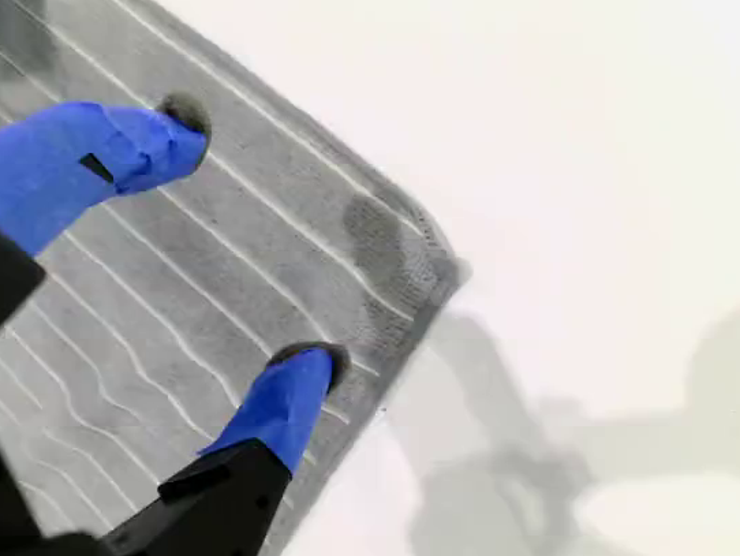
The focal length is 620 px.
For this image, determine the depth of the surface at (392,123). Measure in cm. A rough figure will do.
About 18 cm.
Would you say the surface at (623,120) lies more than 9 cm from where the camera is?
Yep.
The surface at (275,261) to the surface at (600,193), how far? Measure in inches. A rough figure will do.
About 4 in.
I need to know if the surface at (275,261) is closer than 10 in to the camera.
Yep.
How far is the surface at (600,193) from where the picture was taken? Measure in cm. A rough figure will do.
About 17 cm.
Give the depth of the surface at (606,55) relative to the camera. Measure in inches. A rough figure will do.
About 6 in.
